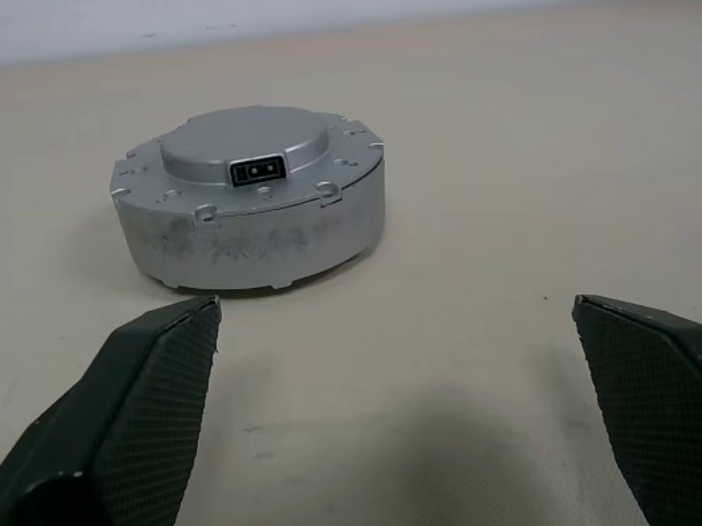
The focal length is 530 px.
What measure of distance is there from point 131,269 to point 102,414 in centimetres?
13.1

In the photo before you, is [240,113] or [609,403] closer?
[609,403]

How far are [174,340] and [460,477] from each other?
0.062 meters

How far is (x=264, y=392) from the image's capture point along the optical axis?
0.126 m

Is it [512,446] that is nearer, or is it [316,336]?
[512,446]

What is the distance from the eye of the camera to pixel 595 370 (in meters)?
0.094

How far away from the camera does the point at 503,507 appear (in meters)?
0.098

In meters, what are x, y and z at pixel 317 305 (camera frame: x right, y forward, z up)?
(-0.010, 0.157, -0.013)

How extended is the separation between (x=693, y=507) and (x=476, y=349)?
6.9cm

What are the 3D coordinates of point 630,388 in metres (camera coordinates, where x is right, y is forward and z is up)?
(0.044, 0.082, -0.020)

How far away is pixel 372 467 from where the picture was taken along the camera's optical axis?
107 mm

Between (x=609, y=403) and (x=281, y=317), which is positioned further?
(x=281, y=317)

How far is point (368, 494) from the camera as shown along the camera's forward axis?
102mm

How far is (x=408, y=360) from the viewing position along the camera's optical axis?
0.132 metres

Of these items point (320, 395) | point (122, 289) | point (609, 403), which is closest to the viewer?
point (609, 403)

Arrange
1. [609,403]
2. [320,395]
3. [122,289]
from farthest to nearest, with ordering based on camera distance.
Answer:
[122,289]
[320,395]
[609,403]

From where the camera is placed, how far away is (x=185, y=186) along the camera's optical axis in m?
0.156

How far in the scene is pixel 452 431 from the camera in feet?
0.370

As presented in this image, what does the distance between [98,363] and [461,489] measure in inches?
2.78

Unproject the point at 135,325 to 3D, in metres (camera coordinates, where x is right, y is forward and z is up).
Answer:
(-0.033, 0.081, -0.010)

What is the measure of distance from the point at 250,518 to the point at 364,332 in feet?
0.194

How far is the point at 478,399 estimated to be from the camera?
12.0cm

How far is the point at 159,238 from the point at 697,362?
0.429 ft
